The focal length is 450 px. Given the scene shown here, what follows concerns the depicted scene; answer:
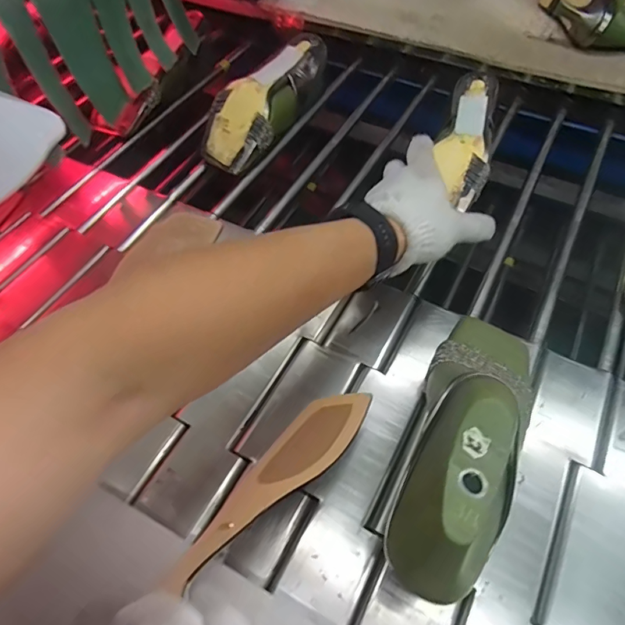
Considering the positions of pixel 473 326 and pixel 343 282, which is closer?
pixel 343 282

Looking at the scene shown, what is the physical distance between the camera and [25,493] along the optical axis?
0.183 metres

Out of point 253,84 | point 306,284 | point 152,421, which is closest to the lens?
point 152,421

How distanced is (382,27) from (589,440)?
648mm

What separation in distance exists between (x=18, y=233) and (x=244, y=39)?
1.614ft

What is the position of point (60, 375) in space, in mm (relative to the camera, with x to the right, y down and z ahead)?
(-110, 28, 195)

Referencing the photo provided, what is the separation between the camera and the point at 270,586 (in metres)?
0.329

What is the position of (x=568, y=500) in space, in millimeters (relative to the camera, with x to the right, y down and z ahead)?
(204, 149, 355)

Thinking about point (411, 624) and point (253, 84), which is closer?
point (411, 624)

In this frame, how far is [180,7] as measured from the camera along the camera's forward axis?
59.1cm

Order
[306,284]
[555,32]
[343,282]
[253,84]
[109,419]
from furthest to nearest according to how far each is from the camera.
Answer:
[555,32] → [253,84] → [343,282] → [306,284] → [109,419]

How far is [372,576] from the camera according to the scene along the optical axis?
1.079ft

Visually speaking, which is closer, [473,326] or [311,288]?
[311,288]

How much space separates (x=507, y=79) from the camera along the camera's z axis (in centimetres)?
64.0

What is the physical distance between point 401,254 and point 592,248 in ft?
1.774

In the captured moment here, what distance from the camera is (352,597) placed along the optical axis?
1.054ft

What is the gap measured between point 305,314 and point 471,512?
0.164 meters

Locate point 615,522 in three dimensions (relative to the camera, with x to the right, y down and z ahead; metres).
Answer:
(0.233, 0.161, 0.343)

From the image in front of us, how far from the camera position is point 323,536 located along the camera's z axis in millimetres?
344

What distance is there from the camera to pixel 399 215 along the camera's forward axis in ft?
1.191

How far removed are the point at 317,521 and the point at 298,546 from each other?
23 millimetres

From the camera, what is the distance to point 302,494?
362 mm

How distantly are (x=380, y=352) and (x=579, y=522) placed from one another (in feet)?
0.676
